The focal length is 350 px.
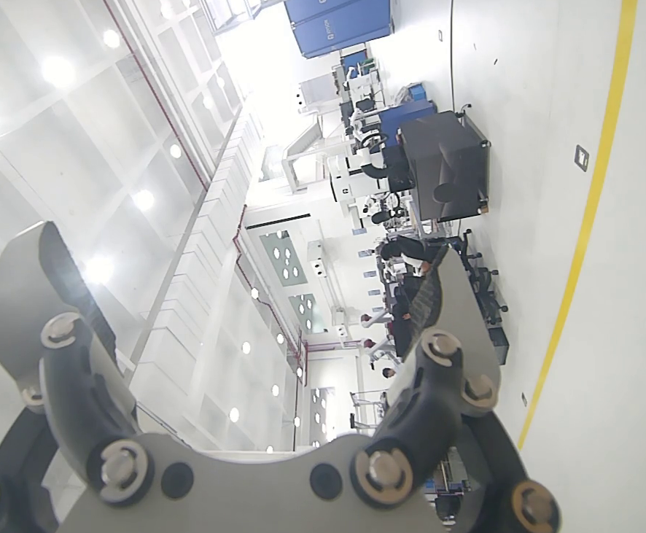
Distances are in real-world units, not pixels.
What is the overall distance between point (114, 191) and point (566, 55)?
4.715 meters

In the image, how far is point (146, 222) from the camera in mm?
4975

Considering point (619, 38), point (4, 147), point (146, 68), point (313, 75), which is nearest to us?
point (619, 38)

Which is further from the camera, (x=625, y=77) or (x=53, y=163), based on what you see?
(x=53, y=163)

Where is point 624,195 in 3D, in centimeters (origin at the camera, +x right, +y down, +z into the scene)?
(116.3, -27.4, 147.3)

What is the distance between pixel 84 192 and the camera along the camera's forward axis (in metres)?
3.765

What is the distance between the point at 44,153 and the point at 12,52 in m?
1.171

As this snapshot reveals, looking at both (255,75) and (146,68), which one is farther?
(255,75)

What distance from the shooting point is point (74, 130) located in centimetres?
365.5

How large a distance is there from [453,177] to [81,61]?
15.644ft

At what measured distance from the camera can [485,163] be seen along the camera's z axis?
3.053 m

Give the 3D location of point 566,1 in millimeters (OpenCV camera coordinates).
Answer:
(1028, -1097, 1456)

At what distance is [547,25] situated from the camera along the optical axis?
166.6cm

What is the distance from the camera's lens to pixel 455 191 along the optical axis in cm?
318.0

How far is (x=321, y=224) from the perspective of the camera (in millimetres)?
7245

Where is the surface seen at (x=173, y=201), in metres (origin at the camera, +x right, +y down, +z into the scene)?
(-2.539, -1.095, 5.584)

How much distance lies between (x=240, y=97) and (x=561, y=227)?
265.58 inches

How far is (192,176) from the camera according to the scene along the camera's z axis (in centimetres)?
589.8

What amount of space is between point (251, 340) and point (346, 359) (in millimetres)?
2577

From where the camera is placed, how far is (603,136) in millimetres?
1516

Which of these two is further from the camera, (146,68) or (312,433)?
(312,433)

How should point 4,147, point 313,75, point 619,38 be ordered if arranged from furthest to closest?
1. point 313,75
2. point 4,147
3. point 619,38

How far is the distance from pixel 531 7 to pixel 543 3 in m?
0.132
